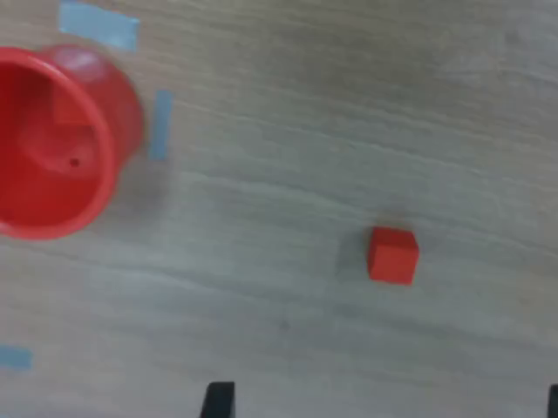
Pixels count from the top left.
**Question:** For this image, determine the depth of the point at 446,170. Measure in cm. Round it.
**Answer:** Estimated at 32 cm.

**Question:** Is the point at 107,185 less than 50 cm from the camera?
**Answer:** Yep

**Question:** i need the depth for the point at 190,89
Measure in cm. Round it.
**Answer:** The point at 190,89 sits about 31 cm away.

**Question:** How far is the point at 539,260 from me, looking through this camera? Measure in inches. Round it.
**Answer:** The camera is 13 in from the point at 539,260.

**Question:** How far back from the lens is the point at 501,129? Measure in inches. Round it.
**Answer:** Looks like 12 in.

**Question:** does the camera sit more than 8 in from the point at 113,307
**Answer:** Yep

